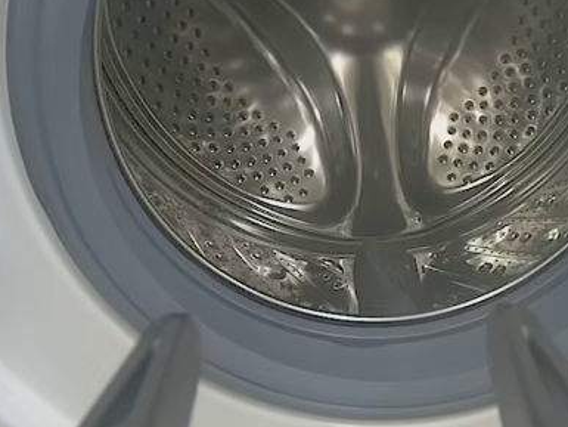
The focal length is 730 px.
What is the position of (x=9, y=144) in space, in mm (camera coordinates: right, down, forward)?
(-111, -28, 308)

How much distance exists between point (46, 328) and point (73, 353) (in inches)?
0.72

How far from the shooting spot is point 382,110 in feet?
2.017

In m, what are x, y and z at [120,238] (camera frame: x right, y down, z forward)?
(-0.072, 0.011, 0.333)

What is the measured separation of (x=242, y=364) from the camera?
1.215ft

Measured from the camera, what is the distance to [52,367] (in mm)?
365

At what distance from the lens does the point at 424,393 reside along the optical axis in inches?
15.00

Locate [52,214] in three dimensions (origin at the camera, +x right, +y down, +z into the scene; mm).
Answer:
(-98, 1, 323)

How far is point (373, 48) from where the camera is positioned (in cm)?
60.7

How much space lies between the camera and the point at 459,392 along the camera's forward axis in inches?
14.89

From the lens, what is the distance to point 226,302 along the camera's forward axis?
1.254ft

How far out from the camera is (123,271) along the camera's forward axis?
1.114 feet

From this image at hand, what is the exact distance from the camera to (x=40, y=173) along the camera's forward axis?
31.2 cm
